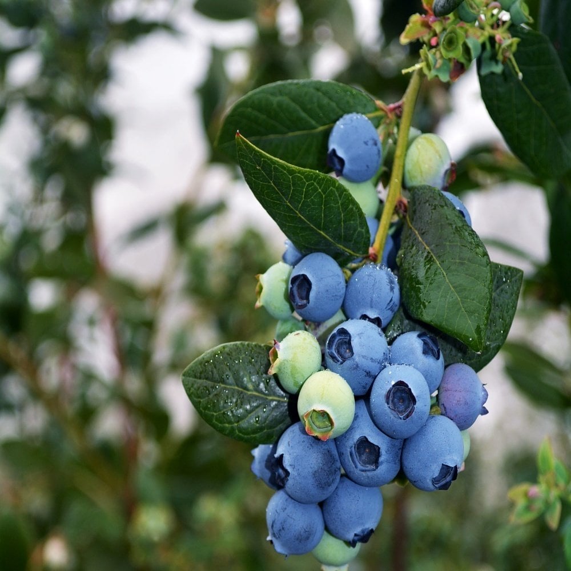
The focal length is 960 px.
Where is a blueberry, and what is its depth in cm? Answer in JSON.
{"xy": [368, 450], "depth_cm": 20.3}
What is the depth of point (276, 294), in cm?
22.0
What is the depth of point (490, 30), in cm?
22.3
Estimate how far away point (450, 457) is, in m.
0.199
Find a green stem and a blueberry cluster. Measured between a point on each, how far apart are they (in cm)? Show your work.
Green stem: at (397, 163), depth ≈ 22.2 cm
Blueberry cluster: at (358, 377), depth ≈ 20.2 cm
Difference across the image ≈ 4.9 cm
Depth difference = 22.2 - 20.2 = 2.0 cm
Total distance = sqrt(difference across the image^2 + depth difference^2) = sqrt(4.9^2 + 2.0^2) = 5.3 cm
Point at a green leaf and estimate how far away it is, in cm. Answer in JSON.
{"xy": [294, 119], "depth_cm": 24.1}
